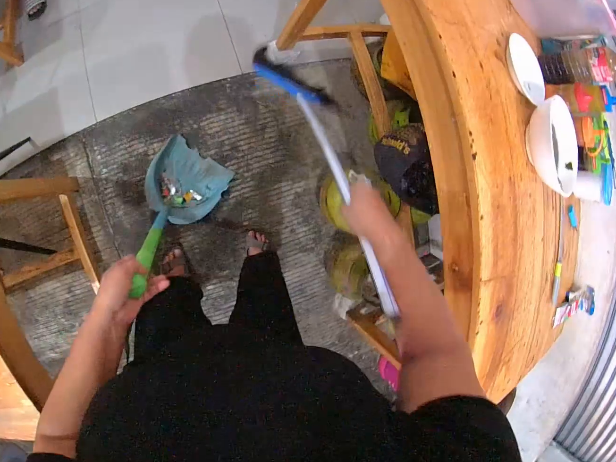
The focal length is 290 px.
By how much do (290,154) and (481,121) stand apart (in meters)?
0.846

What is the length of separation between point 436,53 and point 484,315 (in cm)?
44.1

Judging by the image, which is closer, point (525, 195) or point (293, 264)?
point (525, 195)

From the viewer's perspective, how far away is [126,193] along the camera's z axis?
934mm

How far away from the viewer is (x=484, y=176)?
14.96 inches

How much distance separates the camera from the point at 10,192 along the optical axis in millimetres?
746

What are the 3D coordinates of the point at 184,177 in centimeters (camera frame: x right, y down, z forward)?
(-44.9, -20.0, 99.0)

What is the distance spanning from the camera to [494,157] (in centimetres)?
38.3

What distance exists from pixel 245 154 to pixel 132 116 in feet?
1.538

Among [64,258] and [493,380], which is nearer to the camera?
[493,380]

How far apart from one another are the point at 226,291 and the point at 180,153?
0.581 m

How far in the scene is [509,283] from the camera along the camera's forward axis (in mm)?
457

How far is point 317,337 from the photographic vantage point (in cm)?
129.6

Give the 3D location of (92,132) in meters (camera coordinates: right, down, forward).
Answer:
(-0.807, -0.396, 0.844)

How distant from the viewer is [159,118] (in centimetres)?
92.7

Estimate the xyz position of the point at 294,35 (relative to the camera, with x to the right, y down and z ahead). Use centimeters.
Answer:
(-1.7, -63.4, 79.1)

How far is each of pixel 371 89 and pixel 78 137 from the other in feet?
3.715

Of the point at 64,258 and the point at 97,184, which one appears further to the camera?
the point at 97,184

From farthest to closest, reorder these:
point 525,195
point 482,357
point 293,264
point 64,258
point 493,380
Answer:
point 293,264 → point 64,258 → point 493,380 → point 482,357 → point 525,195

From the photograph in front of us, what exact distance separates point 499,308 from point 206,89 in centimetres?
113.3

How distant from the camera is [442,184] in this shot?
1.548ft

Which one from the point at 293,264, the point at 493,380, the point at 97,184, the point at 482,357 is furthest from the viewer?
the point at 293,264

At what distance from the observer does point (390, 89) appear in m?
0.970
